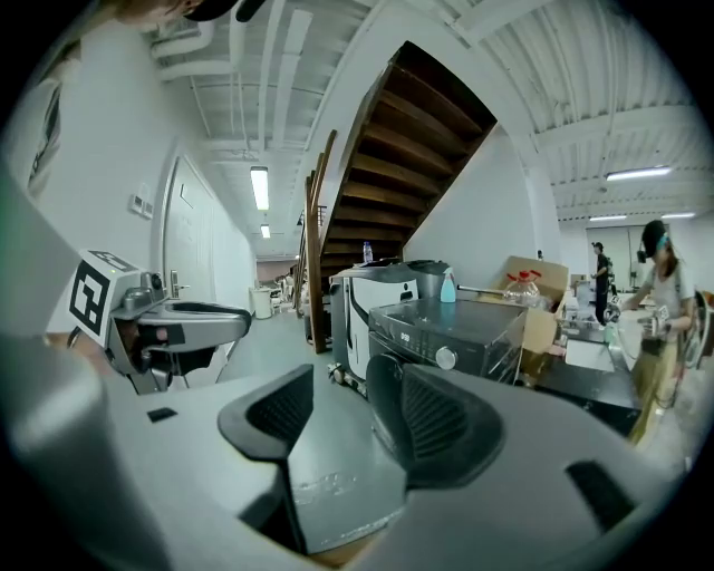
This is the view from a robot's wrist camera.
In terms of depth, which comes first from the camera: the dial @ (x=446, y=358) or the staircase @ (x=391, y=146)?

the dial

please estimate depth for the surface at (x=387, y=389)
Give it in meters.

0.651 m

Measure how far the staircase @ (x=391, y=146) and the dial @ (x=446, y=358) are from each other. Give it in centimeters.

156.3 cm

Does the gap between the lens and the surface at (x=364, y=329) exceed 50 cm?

yes

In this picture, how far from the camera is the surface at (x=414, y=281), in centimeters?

128.9 cm

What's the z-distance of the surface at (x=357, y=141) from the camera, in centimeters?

103.7 cm

